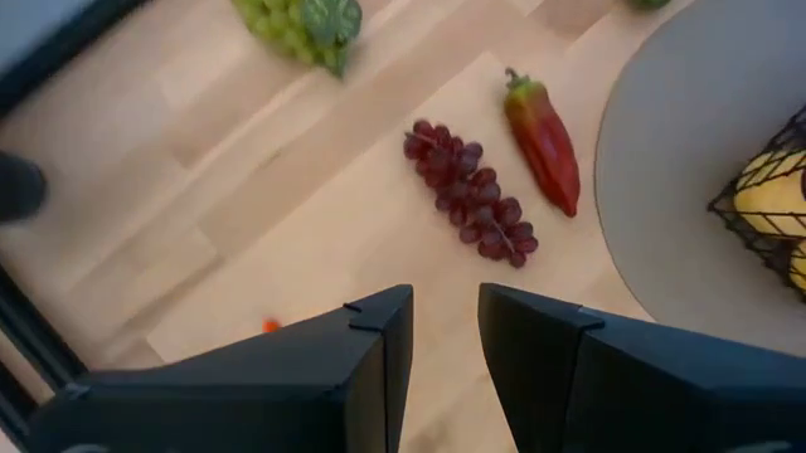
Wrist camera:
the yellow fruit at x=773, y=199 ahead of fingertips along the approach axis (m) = 0.24
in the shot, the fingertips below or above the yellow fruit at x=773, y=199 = below
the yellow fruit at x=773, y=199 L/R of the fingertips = right
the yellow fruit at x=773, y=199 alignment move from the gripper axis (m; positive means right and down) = [0.31, 0.04]
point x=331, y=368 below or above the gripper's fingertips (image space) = below
